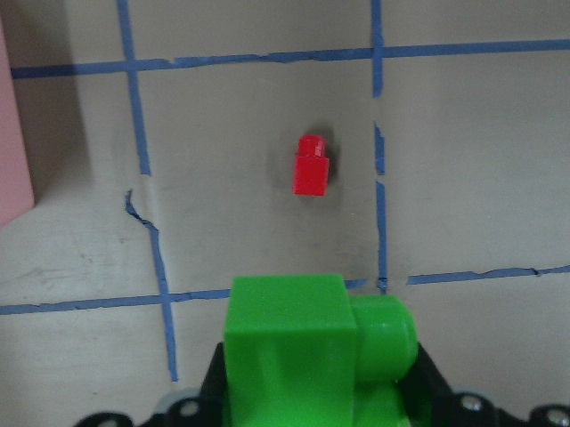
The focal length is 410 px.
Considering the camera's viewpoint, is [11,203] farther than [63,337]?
No

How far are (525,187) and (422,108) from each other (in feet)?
0.474

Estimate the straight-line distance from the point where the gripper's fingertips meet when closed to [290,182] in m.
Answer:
0.280

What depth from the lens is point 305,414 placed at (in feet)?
0.415

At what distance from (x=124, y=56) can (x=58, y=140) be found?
0.345ft

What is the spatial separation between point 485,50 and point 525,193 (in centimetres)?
15.6

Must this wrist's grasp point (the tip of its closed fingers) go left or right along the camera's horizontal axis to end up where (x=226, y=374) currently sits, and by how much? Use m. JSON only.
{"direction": "left", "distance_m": 0.030}

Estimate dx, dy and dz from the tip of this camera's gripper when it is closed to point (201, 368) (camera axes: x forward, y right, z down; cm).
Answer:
(31.0, -10.8, 11.9)

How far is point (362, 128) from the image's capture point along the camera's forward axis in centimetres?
41.7

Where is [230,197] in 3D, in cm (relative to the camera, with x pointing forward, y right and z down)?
(42.6, -5.8, -1.7)

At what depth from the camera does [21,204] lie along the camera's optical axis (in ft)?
1.269

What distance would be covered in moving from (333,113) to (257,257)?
0.554ft

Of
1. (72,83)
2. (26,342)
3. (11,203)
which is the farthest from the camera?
(26,342)

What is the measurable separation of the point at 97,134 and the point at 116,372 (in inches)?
10.35

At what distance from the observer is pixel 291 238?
1.443 feet

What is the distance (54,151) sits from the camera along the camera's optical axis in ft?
1.330

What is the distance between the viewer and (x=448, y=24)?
39.9cm

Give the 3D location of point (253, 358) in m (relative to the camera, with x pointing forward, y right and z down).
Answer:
(0.119, -0.010, 0.042)

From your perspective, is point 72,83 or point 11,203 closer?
point 11,203

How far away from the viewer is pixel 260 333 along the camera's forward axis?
4.57 inches

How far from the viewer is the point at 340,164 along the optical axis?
424 millimetres

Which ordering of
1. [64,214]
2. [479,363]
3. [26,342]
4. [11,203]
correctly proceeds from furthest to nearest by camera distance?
1. [479,363]
2. [26,342]
3. [64,214]
4. [11,203]

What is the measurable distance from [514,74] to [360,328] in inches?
15.50

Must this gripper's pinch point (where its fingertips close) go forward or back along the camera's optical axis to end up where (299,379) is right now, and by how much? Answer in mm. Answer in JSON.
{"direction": "back", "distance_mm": 38}

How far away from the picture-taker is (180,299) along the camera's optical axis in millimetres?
449

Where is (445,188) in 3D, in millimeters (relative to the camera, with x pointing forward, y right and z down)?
(436, 167, -27)

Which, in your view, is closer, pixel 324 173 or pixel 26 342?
pixel 324 173
